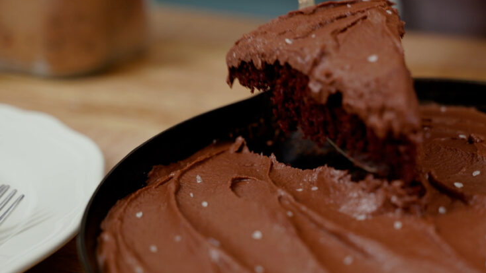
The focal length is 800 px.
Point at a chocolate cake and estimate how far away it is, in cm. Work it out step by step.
Pixel: (338, 80)
Edges: (264, 24), (419, 141)
Size in the image = √((419 - 264)² + (141 - 24)²) = 194 px
Actual size ≈ 8.0 cm
Depth = focal length × actual size / size in the image = 800 × 8.0 / 194 = 33.0 cm
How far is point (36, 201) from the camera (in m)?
0.356
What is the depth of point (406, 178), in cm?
32.1
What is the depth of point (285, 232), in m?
0.314
